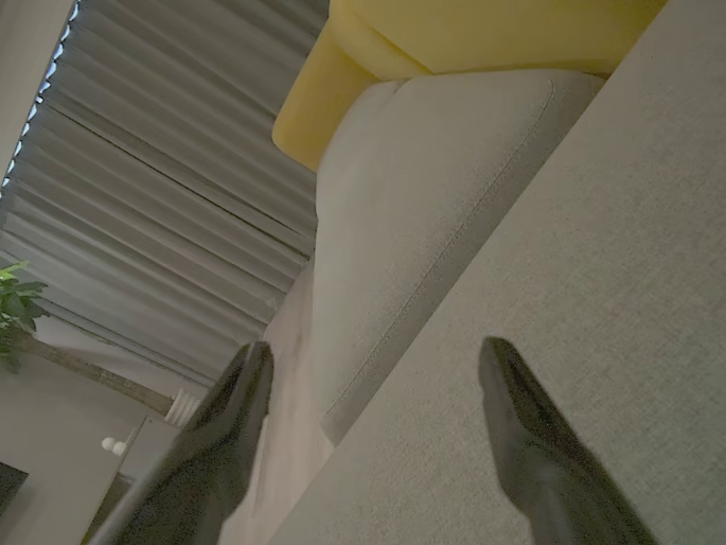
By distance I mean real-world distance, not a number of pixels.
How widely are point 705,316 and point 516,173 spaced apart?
0.413 m

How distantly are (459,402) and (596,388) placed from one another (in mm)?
99

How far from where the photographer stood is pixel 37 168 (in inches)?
138.38

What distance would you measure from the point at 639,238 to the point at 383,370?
1.437 ft

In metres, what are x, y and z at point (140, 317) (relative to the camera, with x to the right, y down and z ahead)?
(-1.648, 0.337, 3.869)

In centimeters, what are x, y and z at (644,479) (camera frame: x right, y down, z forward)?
(9.8, 7.2, 17.5)

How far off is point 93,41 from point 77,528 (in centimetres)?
282.4

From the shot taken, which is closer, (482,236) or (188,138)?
(482,236)

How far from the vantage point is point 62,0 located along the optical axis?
3205 mm

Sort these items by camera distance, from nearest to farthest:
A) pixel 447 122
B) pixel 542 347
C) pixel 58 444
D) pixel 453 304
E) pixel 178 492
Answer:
pixel 178 492 → pixel 542 347 → pixel 453 304 → pixel 447 122 → pixel 58 444

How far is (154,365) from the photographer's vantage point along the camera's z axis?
3.980 meters

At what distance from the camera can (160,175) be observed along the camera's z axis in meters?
3.577

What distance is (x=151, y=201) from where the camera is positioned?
3.626m

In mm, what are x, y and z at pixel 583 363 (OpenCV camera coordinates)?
(99, 41, 230)

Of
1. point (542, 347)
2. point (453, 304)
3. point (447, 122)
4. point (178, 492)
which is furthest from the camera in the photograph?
point (447, 122)

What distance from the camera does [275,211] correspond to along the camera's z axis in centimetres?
370.8

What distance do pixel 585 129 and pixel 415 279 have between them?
0.292 metres

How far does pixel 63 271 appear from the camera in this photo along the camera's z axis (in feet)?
12.234

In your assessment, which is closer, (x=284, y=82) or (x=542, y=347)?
(x=542, y=347)

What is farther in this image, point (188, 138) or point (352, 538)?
point (188, 138)

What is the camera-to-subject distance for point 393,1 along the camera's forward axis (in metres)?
1.047

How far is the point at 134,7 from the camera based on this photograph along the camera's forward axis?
3.278 meters

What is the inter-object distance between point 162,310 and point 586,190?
12.829 feet
